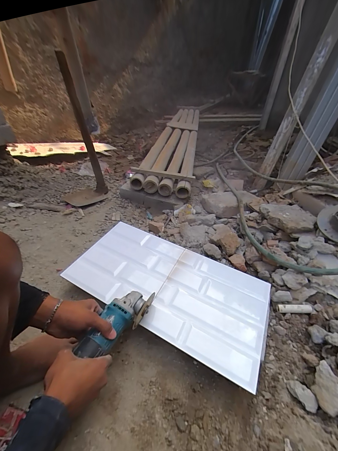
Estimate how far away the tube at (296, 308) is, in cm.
56.4
